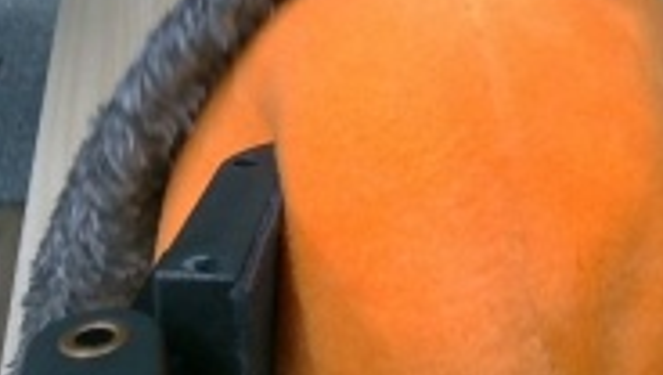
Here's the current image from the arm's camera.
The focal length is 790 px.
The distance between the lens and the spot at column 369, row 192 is 3 in.
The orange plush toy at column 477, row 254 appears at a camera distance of 3 in.
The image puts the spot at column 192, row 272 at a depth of 3 in.
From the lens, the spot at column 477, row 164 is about 3 in away.
